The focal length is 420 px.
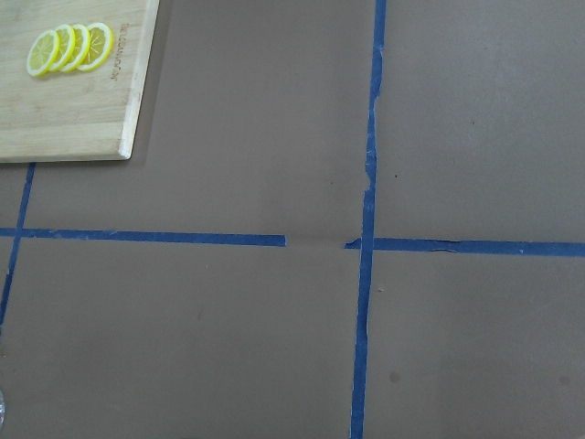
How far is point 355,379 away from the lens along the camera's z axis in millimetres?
331

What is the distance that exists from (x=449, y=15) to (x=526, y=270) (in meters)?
0.227

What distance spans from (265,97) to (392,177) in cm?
15.1

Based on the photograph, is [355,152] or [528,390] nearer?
[528,390]

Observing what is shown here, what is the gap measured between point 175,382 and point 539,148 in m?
0.361

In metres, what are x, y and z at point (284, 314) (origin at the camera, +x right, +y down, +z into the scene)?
(-0.008, 0.082, 0.361)

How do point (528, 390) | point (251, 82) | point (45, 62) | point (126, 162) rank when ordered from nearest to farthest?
point (528, 390) < point (251, 82) < point (126, 162) < point (45, 62)

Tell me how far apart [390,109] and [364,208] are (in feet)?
0.298

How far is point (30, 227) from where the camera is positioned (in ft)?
1.563

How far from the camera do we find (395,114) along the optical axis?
14.44 inches

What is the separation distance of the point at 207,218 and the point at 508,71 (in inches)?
11.47

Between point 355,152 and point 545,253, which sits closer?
point 545,253

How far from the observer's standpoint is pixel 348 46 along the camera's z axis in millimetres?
396

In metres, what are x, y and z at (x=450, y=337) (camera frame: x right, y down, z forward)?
(0.117, 0.090, 0.316)

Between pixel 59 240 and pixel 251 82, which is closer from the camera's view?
pixel 251 82

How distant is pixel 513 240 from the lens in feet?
1.038

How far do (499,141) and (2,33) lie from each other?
0.607 meters

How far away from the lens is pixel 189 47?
459 millimetres

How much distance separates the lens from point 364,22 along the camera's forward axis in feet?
1.299

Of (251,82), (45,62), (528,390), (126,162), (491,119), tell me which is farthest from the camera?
(45,62)

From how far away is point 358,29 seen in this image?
39.6 centimetres

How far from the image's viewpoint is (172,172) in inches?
16.95

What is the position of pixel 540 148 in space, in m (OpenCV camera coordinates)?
(0.189, -0.053, 0.324)
